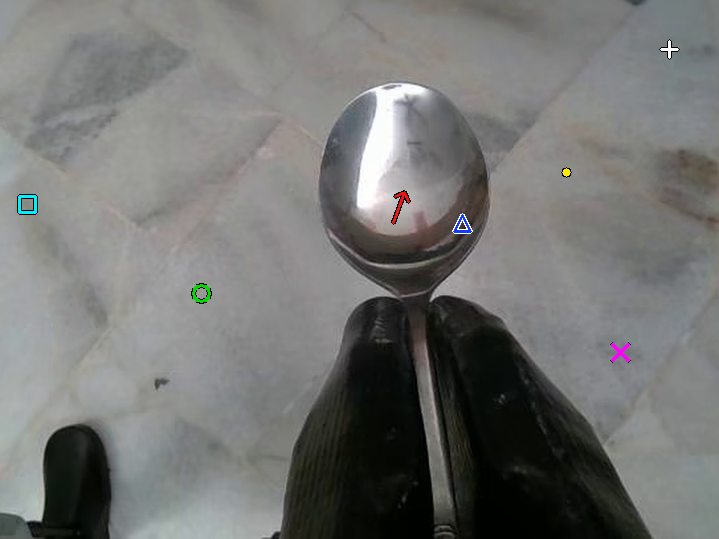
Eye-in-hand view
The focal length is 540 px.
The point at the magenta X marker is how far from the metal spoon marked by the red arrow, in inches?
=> 26.5
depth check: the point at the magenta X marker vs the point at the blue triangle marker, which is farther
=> point at the magenta X marker
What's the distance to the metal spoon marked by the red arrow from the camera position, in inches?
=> 4.0
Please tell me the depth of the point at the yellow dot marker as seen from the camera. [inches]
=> 29.1
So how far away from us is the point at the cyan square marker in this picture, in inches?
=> 29.7
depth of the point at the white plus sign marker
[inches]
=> 31.3
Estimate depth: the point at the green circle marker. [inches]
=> 28.0
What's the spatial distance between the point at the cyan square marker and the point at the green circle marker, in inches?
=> 11.3
